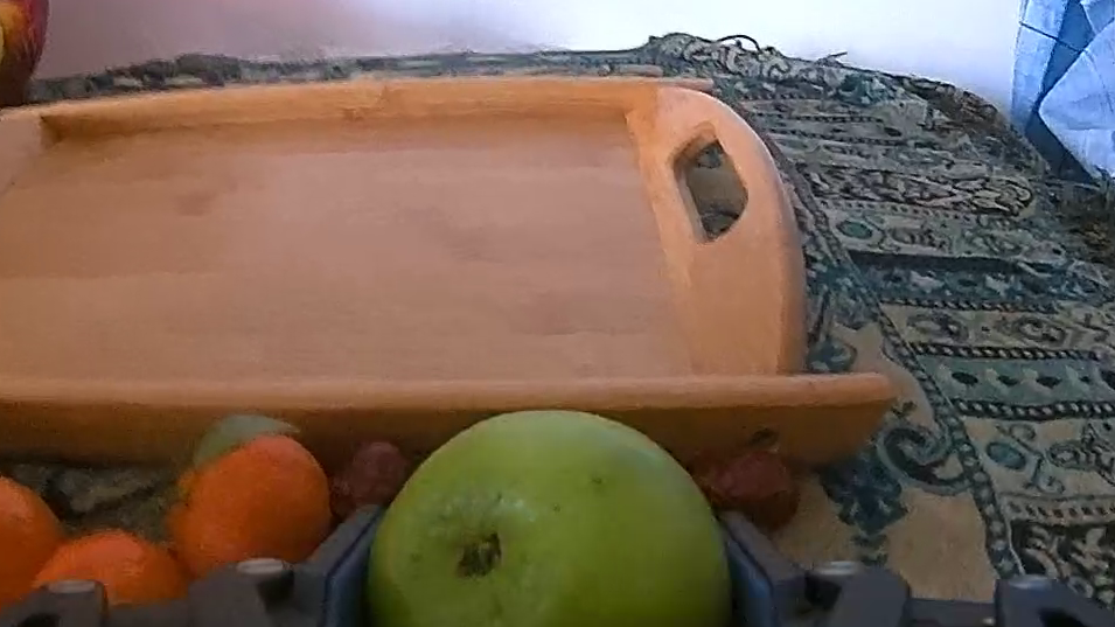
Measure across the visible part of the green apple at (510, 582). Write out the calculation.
True size ≈ 4.8 cm
Opposite edges: (368, 582), (727, 582)
Size in pixels = 727 - 368 = 359 px
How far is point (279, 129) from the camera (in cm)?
40.5
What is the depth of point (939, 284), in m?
0.302
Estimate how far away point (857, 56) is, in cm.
68.0
